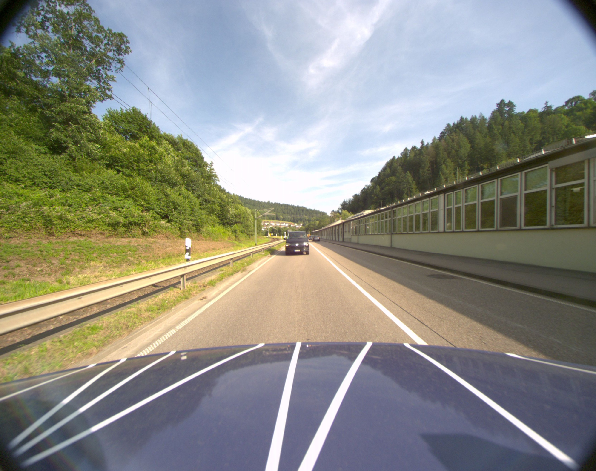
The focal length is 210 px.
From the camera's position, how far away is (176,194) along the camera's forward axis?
85.7 feet

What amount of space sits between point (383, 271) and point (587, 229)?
6.16 m

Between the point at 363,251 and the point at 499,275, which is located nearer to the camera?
the point at 499,275

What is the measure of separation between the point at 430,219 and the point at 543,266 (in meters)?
7.05

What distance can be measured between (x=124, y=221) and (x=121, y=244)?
5.57 ft

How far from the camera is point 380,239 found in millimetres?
23603

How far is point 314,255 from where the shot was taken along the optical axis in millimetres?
17037

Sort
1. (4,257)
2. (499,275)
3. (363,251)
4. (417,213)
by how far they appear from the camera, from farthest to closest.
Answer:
(363,251) > (417,213) > (4,257) > (499,275)

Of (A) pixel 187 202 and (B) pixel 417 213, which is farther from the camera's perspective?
(A) pixel 187 202

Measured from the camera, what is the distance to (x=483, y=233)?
10230 mm

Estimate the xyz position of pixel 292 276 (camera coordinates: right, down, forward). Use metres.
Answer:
(-0.29, 1.59, 8.69)

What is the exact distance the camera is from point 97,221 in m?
15.2

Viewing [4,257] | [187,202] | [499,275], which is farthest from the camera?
[187,202]

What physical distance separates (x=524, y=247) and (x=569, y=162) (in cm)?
324

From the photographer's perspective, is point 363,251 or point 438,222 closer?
point 438,222

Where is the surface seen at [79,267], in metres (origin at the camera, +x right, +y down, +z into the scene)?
(-11.16, 1.51, 10.65)

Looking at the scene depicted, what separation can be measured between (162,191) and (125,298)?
2572cm

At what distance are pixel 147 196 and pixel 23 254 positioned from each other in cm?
1279

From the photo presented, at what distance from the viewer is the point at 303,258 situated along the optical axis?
48.8 ft

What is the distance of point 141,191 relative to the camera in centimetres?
2076

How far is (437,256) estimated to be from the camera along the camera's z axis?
12.9m

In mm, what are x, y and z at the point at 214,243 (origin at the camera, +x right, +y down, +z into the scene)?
(-12357, 825, 30620)

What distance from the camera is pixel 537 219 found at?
898cm
